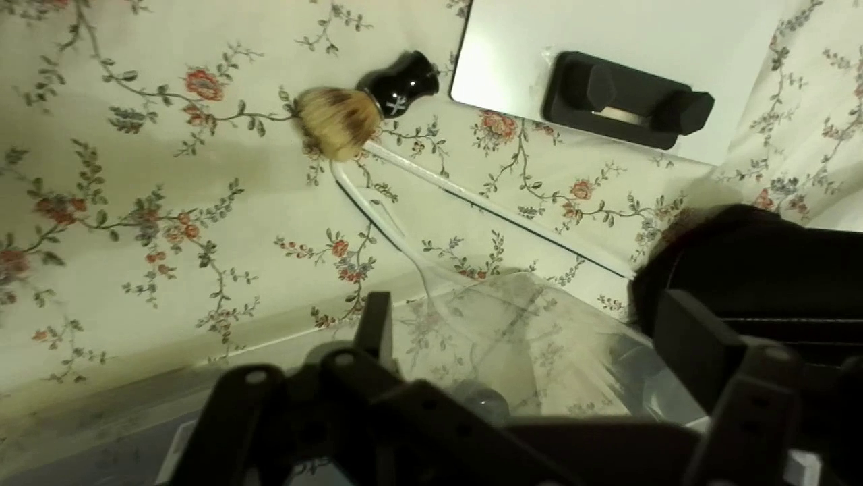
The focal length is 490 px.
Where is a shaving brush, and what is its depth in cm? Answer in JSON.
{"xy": [341, 121], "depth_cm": 36.3}
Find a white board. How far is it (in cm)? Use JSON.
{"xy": [512, 61], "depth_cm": 42.4}
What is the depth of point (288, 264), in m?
0.423
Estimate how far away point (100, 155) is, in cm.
36.1
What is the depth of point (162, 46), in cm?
35.1
